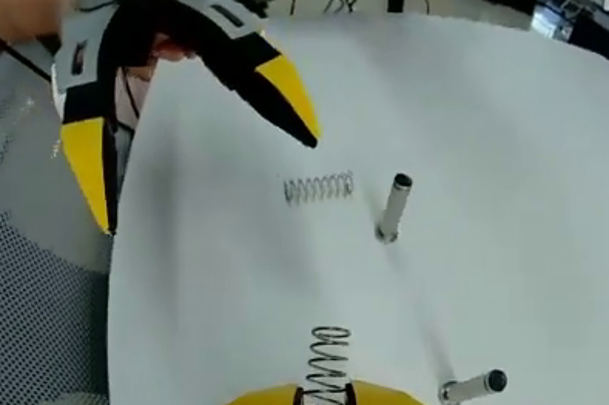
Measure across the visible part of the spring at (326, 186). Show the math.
Physical size ≈ 5.4 cm
Endpoints: (286, 193), (353, 183)
Size in pixels = √((353 - 286)² + (193 - 183)²) = 68 px
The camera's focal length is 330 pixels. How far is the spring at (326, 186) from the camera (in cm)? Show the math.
Distance from the camera = focal length · physical size / size in pixels = 330 · 5.4 / 68 = 26.2 cm
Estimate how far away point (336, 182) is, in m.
0.257
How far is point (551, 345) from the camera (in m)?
0.184
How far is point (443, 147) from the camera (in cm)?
28.4
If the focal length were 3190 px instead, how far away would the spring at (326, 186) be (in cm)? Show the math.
Distance from the camera = focal length · physical size / size in pixels = 3190 · 5.4 / 68 = 253.3 cm
